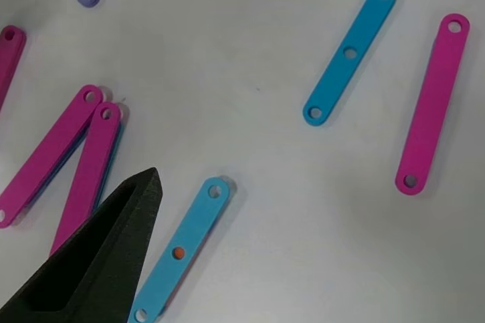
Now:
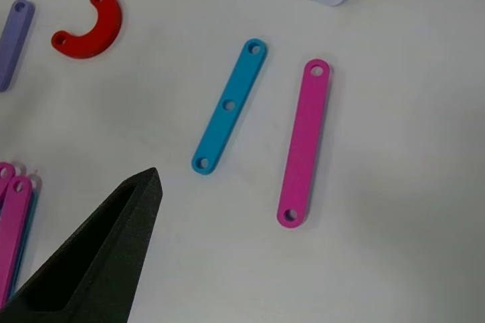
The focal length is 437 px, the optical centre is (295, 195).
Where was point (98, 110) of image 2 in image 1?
[199, 40]
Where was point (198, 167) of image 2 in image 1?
[309, 117]
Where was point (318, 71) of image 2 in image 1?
[456, 27]
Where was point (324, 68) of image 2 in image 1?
[463, 25]
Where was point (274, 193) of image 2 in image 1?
[390, 155]
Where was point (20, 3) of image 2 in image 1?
out of view
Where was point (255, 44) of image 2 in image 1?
out of view
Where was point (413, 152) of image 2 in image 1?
out of view
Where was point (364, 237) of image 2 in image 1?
[484, 215]
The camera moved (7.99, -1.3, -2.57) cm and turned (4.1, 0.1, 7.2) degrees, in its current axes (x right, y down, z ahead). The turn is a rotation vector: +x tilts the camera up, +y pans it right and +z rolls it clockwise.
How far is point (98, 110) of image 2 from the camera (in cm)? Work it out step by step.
Same point in image 1: (199, 40)
Lens distortion: small
Corrected for the turn = (199, 40) rotated by (-4.1, -0.1, -7.2) degrees = (184, 87)
Disparity in x = 184 - 98 = 86 px
Pixels from centre = 184 - 295 = -111 px
Depth = (focal length * move right - pixels from centre * move ahead) / disparity = (437 * 7.99 - (-111) * (-2.57)) / 86 = (3491.63 - 285.27) / 86 = 3206.36 / 86 = 37.3 cm
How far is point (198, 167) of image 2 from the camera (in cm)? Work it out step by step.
Same point in image 1: (309, 117)
Lens distortion: small
Corrected for the turn = (309, 117) rotated by (-4.1, -0.1, -7.2) degrees = (300, 148)
Disparity in x = 300 - 198 = 102 px
Pixels from centre = 300 - 295 = 5 px
Depth = (focal length * move right - pixels from centre * move ahead) / disparity = (437 * 7.99 - 5 * (-2.57)) / 102 = (3491.63 - (-12.85)) / 102 = 3504.48 / 102 = 34.4 cm
